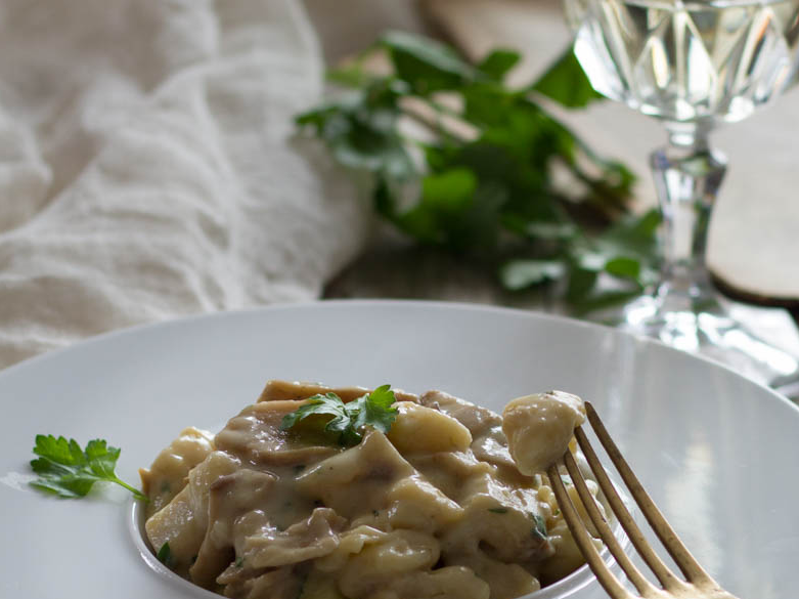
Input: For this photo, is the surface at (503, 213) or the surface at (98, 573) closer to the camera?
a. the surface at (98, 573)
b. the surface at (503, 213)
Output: a
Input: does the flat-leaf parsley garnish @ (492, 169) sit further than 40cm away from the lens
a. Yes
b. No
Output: a
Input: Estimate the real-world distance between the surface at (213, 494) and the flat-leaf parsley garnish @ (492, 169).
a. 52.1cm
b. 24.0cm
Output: b
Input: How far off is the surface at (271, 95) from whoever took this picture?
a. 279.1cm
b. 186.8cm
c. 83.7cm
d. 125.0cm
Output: c
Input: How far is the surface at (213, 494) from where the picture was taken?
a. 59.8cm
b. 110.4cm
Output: a
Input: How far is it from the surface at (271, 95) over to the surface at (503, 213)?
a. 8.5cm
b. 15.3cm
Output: a
